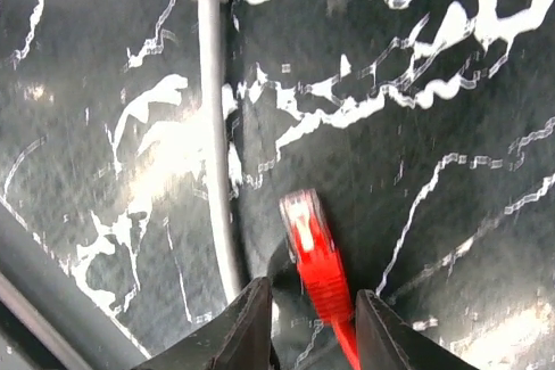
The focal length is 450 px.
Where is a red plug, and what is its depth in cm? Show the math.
Pixel: (314, 253)
Opposite edges: (307, 292), (344, 277)
Span in pixels = sqrt((344 - 307)^2 + (292 - 277)^2) = 40 px
True span: about 1.3 cm
Depth = focal length * true span / span in pixels = 450 * 1.3 / 40 = 14.6 cm
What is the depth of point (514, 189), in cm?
13.6
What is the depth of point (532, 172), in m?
0.134
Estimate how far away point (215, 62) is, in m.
0.136
